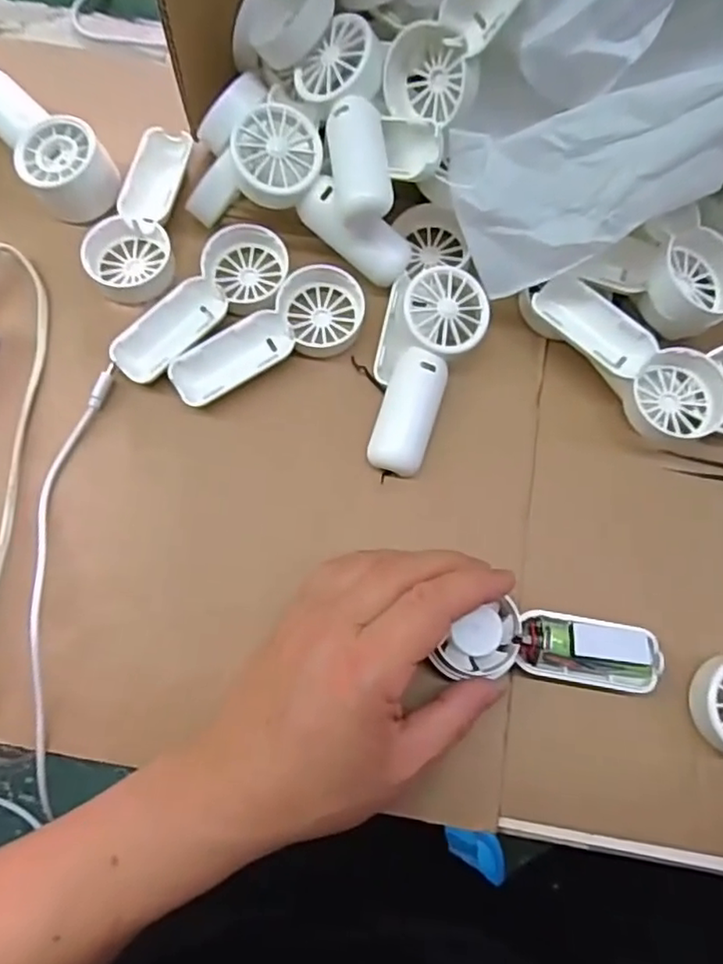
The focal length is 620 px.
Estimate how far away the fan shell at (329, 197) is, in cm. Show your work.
Endpoints: (239, 123), (409, 261)
Physical size ~ 11.6 cm
Apparent size = sqrt((409 - 239)**2 + (261 - 123)**2) = 219 px
Depth = focal length * physical size / apparent size = 620 * 11.6 / 219 = 32.8 cm
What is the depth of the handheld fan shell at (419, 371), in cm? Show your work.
Endpoints: (454, 267), (385, 473)
Physical size ~ 11.5 cm
Apparent size = sqrt((454 - 385)**2 + (473 - 267)**2) = 217 px
Depth = focal length * physical size / apparent size = 620 * 11.5 / 217 = 32.9 cm
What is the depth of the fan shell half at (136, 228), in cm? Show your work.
Endpoints: (151, 128), (125, 304)
Physical size ~ 10.4 cm
Apparent size = sqrt((151 - 125)**2 + (304 - 128)**2) = 178 px
Depth = focal length * physical size / apparent size = 620 * 10.4 / 178 = 36.2 cm
